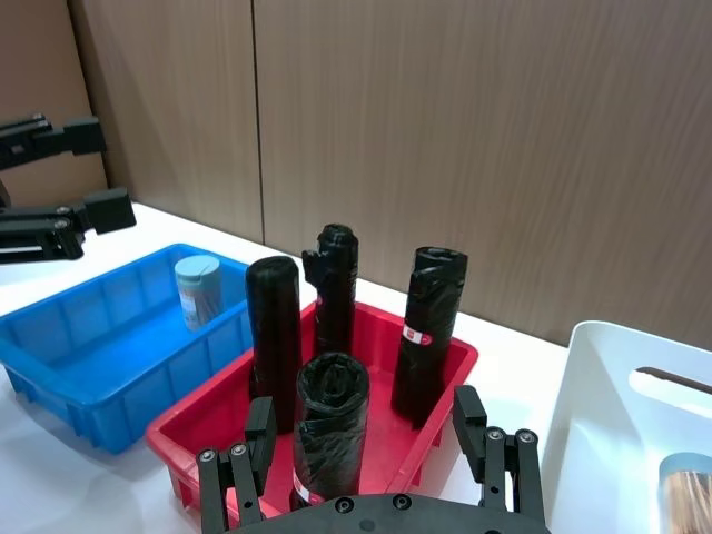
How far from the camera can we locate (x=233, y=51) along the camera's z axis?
61.4 centimetres

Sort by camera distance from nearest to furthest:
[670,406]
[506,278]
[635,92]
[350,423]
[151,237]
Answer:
[350,423]
[670,406]
[635,92]
[506,278]
[151,237]

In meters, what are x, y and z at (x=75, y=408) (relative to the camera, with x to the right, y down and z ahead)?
(-0.226, 0.114, 0.351)

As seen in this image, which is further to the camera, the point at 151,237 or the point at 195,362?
the point at 151,237

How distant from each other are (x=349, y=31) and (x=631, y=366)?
1.538 feet

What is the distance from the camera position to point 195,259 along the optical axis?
0.501 meters

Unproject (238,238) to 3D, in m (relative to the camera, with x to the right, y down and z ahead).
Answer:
(-0.198, -0.050, 0.754)

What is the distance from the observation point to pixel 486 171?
50.7cm

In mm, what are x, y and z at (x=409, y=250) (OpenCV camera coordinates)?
(77, -23, 601)

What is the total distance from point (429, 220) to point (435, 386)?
0.239 meters

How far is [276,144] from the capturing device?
25.28 inches

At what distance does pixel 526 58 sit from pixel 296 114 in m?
0.302

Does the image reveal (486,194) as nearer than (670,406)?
No

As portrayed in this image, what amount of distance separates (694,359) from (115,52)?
34.82 inches

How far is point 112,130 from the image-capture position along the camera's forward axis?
31.70 inches

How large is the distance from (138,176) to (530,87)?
2.301ft

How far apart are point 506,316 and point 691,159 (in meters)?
0.259

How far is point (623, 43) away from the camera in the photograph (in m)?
0.399

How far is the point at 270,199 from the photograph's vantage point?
0.689 m

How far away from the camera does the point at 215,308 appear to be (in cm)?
50.8

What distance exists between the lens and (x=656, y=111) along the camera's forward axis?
1.333 feet

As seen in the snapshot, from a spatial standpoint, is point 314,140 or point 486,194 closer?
point 486,194

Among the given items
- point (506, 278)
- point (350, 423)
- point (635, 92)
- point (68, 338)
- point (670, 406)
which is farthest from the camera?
point (506, 278)
